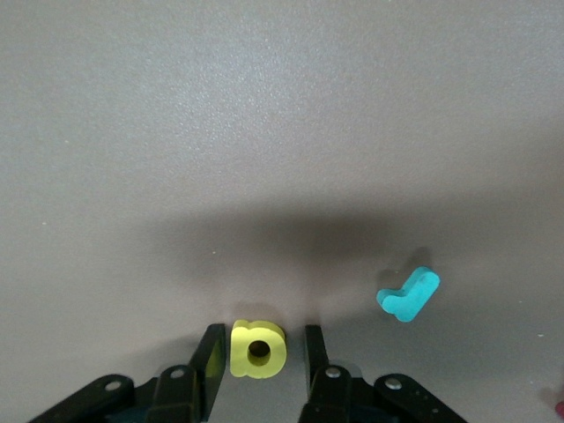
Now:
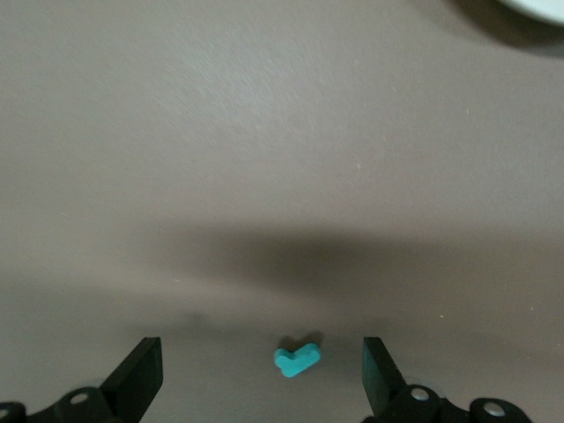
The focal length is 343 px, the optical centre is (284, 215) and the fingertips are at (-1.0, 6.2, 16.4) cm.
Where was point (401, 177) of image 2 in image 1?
out of view
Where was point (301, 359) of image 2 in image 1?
[416, 290]
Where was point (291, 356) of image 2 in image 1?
[400, 293]
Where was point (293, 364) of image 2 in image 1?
[407, 302]
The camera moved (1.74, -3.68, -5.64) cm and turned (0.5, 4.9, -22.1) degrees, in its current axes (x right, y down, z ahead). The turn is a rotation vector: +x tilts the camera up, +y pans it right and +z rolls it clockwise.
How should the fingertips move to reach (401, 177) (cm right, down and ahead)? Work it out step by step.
Match in image 1: out of view, so can't triangulate
Depth by eye: about 19.8 cm
Right of the camera = (x - centre x) * depth / focal length = (401 - 284) * 19.8 / 343 = 6.8 cm
Down from the camera = (y - centre y) * depth / focal length = (177 - 215) * 19.8 / 343 = -2.2 cm
Offset = (right, down, depth) - fingertips = (6.8, -2.2, 19.8) - (-1.0, 6.2, 16.4) = (7.8, -8.4, 3.4) cm
If I closed now, would that point be between the fingertips? no
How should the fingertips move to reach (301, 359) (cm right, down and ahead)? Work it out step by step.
Match in image 1: (416, 290)
Lens distortion: small
With the camera's turn undone = (416, 290) rotated by (-0.5, -4.9, 22.1) degrees = (347, 329)
Parallax in x = 347 - 301 = 46 px
Pixels from centre = 347 - 284 = 63 px
Depth = (focal length * move right - pixels from centre * move ahead) / parallax = (343 * 1.74 - 63 * (-5.64)) / 46 = (596.82 - (-355.32)) / 46 = 952.14 / 46 = 20.7 cm
Right of the camera = (x - centre x) * depth / focal length = (301 - 284) * 20.7 / 343 = 1.0 cm
Down from the camera = (y - centre y) * depth / focal length = (359 - 215) * 20.7 / 343 = 8.7 cm
Offset = (right, down, depth) - fingertips = (1.0, 8.7, 20.7) - (-1.0, 6.2, 16.4) = (2.0, 2.5, 4.3) cm
If I closed now, would that point be between the fingertips? no
